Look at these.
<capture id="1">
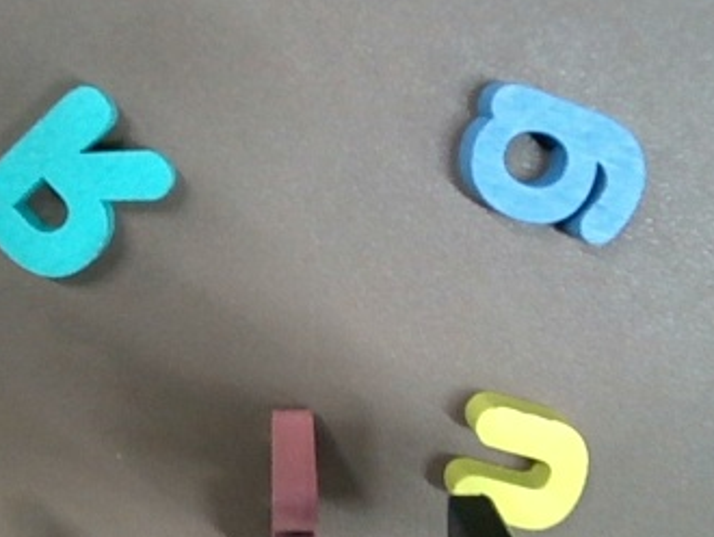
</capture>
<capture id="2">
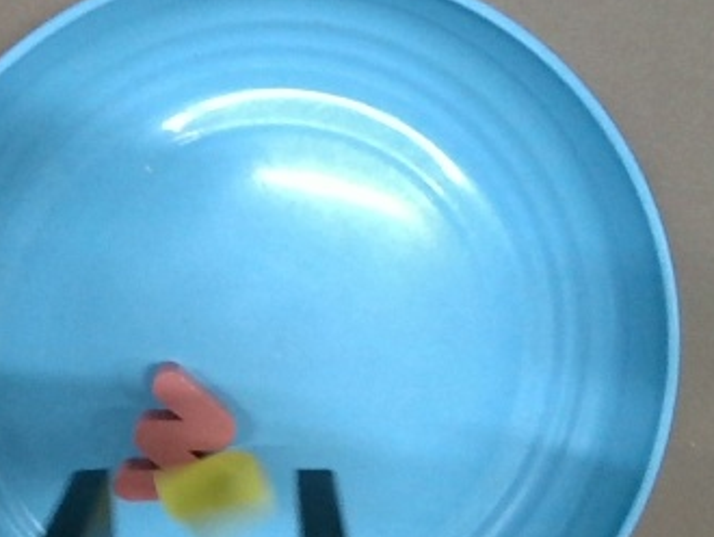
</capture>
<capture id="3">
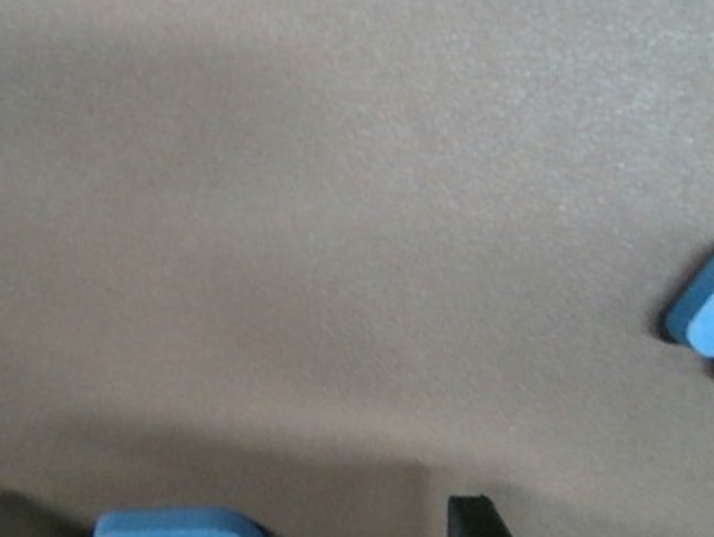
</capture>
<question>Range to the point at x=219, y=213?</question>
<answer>About 14.5 cm.</answer>
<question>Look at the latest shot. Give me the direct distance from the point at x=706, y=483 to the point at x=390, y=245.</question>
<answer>About 7.5 cm.</answer>
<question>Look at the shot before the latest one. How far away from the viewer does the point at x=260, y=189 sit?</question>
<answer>About 20.9 cm.</answer>
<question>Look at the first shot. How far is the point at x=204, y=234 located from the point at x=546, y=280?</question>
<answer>About 6.7 cm.</answer>
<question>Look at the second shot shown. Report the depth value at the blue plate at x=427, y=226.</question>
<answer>About 22.1 cm.</answer>
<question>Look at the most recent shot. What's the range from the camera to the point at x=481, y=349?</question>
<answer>About 15.6 cm.</answer>
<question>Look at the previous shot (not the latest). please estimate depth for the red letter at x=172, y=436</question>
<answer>About 20.9 cm.</answer>
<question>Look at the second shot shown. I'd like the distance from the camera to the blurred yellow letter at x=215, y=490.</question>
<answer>About 21.3 cm.</answer>
